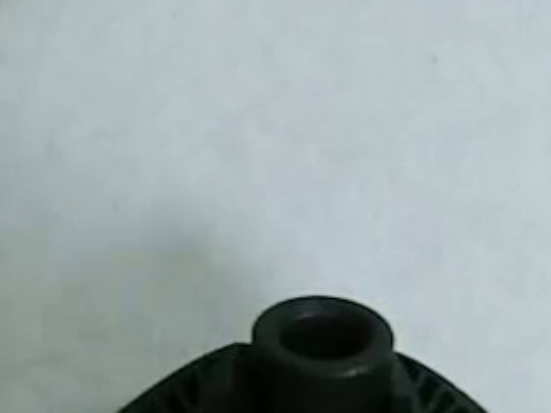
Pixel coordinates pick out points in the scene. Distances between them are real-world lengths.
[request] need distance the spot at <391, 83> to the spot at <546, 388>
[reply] about 6.8 centimetres
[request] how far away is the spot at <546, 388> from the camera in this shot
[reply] about 16.3 centimetres
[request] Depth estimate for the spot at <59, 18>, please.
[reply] about 18.1 centimetres
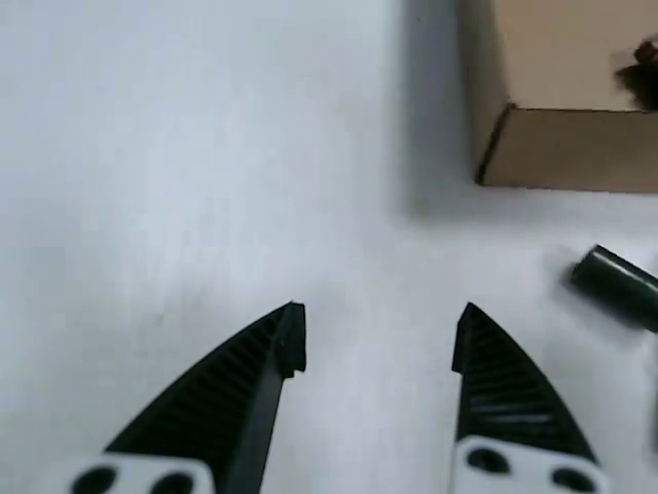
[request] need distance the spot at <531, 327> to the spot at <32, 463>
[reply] about 19.3 centimetres
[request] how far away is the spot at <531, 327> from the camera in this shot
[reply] about 18.3 centimetres
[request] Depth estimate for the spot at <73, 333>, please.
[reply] about 18.9 centimetres
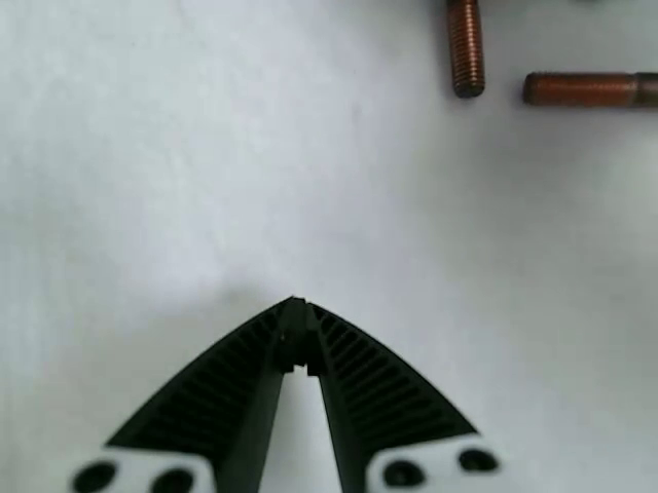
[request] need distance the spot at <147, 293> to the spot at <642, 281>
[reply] about 15.0 centimetres
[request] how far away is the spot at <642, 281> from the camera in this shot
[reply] about 13.5 centimetres
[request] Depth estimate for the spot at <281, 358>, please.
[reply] about 11.3 centimetres
